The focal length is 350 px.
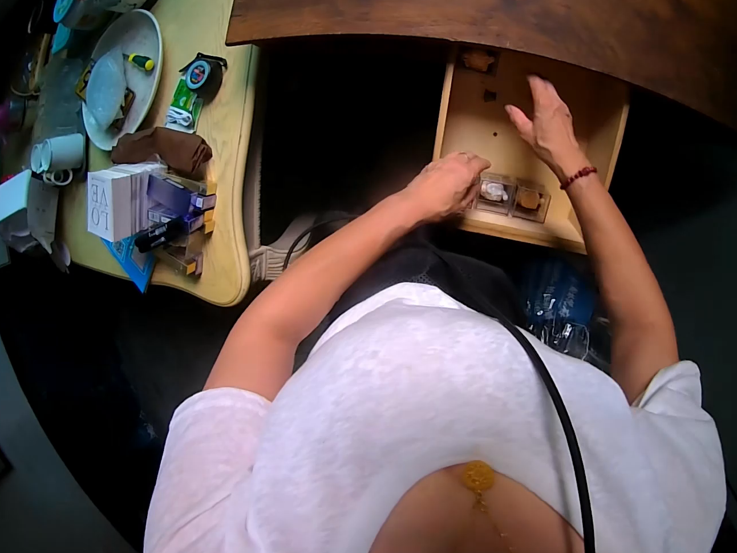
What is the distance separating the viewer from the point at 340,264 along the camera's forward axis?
34.8 centimetres

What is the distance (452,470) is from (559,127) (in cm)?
36.5

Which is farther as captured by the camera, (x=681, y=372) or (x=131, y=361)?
(x=131, y=361)

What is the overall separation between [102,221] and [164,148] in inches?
6.90

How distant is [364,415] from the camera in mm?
196

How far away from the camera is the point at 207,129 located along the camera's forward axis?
0.54 metres

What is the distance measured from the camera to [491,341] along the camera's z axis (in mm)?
228

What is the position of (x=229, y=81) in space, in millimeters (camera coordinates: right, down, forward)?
(-248, -329, 504)

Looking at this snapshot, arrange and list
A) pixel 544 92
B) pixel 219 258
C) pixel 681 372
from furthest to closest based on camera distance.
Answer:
pixel 219 258
pixel 544 92
pixel 681 372

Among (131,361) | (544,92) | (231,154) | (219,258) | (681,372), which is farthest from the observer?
(131,361)

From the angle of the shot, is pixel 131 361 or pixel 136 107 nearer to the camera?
pixel 136 107

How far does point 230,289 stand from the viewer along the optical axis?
62.6 cm

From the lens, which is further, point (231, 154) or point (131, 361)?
point (131, 361)

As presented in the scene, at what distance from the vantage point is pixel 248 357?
290 mm

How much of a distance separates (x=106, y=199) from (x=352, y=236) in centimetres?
46.2

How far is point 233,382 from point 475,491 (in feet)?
0.69

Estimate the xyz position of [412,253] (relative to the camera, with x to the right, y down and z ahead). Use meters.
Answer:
(0.048, -0.025, 0.384)

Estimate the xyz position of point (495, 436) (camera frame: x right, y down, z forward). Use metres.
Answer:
(0.074, 0.098, 0.187)

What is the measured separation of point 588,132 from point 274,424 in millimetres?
592

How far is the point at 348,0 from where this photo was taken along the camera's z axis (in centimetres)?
34.3

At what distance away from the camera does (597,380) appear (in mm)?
195

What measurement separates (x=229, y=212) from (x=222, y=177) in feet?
0.21

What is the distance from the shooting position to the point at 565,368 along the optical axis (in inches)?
7.97
